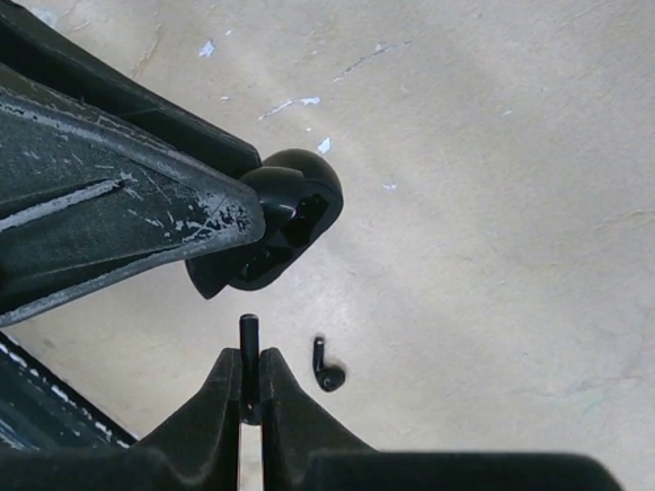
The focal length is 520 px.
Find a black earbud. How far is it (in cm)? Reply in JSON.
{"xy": [330, 374], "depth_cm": 29.5}
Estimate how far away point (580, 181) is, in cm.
23.2
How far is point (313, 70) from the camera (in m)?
0.235
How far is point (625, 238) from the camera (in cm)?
23.8
